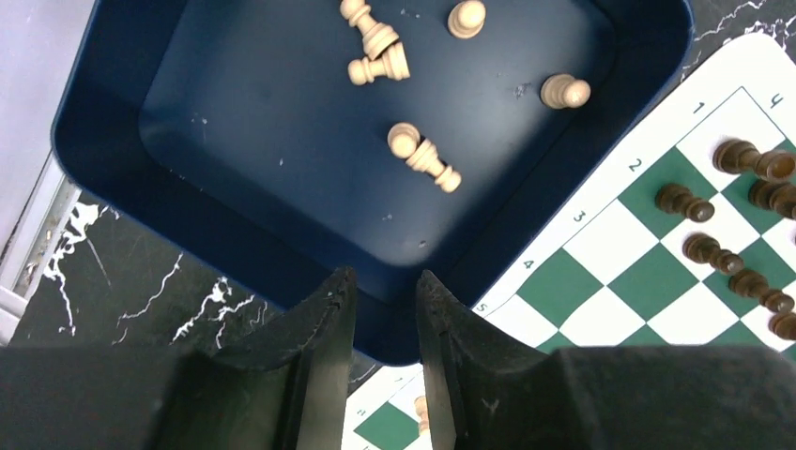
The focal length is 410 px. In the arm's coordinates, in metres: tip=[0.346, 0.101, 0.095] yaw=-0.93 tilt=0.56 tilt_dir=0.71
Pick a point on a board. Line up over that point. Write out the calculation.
Board: pixel (601, 286)
Spot straight below the gripper: (392, 217)
Gap right in the image ≈ 0.119 m
Gap up in the image ≈ -0.039 m
Image right, in the arm's axes = (cos(yaw), sin(yaw)) = (cos(-0.93), sin(-0.93)) = (0.598, -0.802)
Image up, in the arm's axes = (-sin(yaw), cos(yaw)) = (0.802, 0.598)
Move = gap right × image right + gap up × image up = 0.119 × (0.598, -0.802) + (-0.039) × (0.802, 0.598) = (0.040, -0.119) m
Goal = tip + move = (0.346, 0.101) + (0.040, -0.119) = (0.386, -0.018) m
Distance to move = √(0.040² + (-0.119)²) = 0.126 m
Lined up before moving (within 0.02 m)? 0.126 ≥ 0.02, so no
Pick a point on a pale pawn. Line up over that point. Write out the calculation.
Pale pawn: pixel (565, 91)
Spot straight below the gripper: (392, 217)
Gap right in the image ≈ 0.074 m
Gap up in the image ≈ 0.066 m
Image right, in the arm's axes = (cos(yaw), sin(yaw)) = (cos(-0.93), sin(-0.93)) = (0.598, -0.802)
Image up, in the arm's axes = (-sin(yaw), cos(yaw)) = (0.802, 0.598)
Move = gap right × image right + gap up × image up = 0.074 × (0.598, -0.802) + 0.066 × (0.802, 0.598) = (0.097, -0.020) m
Goal = tip + move = (0.346, 0.101) + (0.097, -0.020) = (0.443, 0.081) m
Distance to move = √(0.097² + (-0.020)²) = 0.099 m
Lined up before moving (within 0.02 m)? 0.099 ≥ 0.02, so no
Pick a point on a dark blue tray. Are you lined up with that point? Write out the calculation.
Dark blue tray: pixel (220, 131)
Spot straight below the gripper: (392, 217)
Gap right in the image ≈ -0.090 m
Gap up in the image ≈ 0.046 m
Image right, in the arm's axes = (cos(yaw), sin(yaw)) = (cos(-0.93), sin(-0.93)) = (0.598, -0.802)
Image up, in the arm's axes = (-sin(yaw), cos(yaw)) = (0.802, 0.598)
Move = gap right × image right + gap up × image up = -0.090 × (0.598, -0.802) + 0.046 × (0.802, 0.598) = (-0.017, 0.100) m
Goal = tip + move = (0.346, 0.101) + (-0.017, 0.100) = (0.329, 0.201) m
Distance to move = √((-0.017)² + 0.100²) = 0.101 m
Lined up (within 0.02 m)? 0.101 ≥ 0.02, so no
